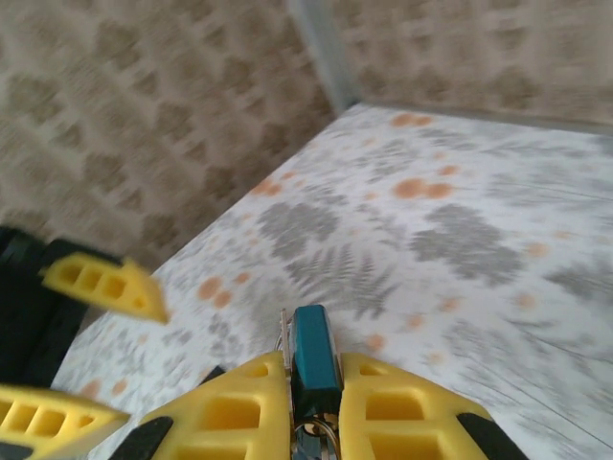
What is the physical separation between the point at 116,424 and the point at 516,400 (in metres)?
0.266

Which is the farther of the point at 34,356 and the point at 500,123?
the point at 500,123

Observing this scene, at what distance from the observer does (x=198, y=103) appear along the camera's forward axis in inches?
25.65

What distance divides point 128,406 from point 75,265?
1.017 feet

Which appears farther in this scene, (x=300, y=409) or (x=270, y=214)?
(x=270, y=214)

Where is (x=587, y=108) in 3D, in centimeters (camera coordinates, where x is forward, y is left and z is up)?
(43.8, -33.0, 14.3)

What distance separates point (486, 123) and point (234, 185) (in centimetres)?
45.7

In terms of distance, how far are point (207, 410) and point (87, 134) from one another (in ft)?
2.064

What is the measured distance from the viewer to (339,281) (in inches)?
17.01

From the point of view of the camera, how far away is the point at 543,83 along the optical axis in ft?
1.542

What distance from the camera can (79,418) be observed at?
0.573 ft

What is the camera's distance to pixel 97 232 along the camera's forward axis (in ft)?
2.071

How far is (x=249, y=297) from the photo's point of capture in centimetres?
47.9

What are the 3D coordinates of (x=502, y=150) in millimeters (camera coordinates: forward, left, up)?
(468, -244, 99)

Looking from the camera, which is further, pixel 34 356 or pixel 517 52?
pixel 517 52

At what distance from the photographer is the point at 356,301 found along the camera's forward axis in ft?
1.315

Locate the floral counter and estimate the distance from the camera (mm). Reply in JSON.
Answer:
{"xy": [450, 249], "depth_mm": 395}

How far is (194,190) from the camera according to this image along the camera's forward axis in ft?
2.295
